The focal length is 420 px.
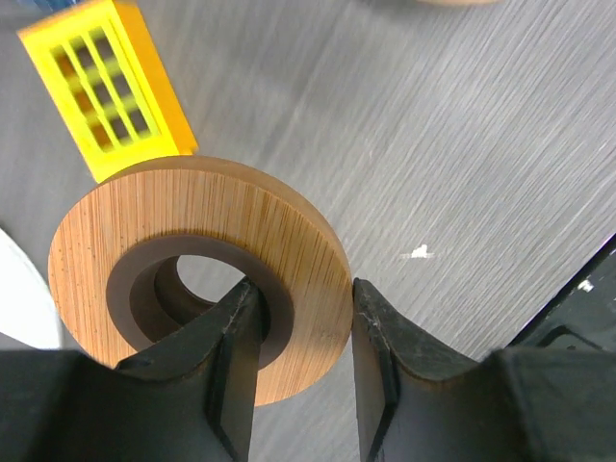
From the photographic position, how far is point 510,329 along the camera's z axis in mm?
309

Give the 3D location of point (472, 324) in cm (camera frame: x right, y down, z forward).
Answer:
(12.4, 7.1, 31.2)

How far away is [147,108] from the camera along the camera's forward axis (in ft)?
0.824

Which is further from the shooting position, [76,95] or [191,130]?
[191,130]

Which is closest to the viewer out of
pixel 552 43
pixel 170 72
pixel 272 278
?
pixel 272 278

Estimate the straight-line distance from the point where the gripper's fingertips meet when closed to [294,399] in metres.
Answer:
0.250

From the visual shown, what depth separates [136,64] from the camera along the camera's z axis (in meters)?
0.244

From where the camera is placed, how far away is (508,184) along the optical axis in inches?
10.67

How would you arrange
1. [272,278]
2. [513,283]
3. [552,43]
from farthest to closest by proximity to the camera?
[513,283], [552,43], [272,278]

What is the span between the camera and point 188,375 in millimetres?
60

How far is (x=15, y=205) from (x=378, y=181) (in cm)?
28.4

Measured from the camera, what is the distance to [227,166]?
120mm

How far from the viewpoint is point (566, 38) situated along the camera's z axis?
237 millimetres

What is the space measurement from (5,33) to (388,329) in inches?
12.99

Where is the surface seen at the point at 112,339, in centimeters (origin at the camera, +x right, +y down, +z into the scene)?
(-6.8, 3.8, 14.4)

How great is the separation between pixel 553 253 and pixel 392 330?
244 millimetres

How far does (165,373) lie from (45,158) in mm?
312

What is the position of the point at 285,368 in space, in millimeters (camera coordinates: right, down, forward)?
(-8, 48, 145)

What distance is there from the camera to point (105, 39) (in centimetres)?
24.2

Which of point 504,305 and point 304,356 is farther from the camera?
point 504,305

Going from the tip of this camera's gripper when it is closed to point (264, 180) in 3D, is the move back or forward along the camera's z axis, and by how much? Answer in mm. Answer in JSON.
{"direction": "back", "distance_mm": 28}

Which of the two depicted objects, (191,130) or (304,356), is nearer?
(304,356)

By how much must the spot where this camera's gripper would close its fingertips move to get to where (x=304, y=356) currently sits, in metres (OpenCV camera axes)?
(0.000, 0.024, -0.007)

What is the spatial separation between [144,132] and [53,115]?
0.301ft

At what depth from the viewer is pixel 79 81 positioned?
0.836ft

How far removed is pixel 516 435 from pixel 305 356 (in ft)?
0.366

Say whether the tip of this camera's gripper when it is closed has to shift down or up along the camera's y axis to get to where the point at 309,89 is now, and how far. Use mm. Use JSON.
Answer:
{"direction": "up", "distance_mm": 110}
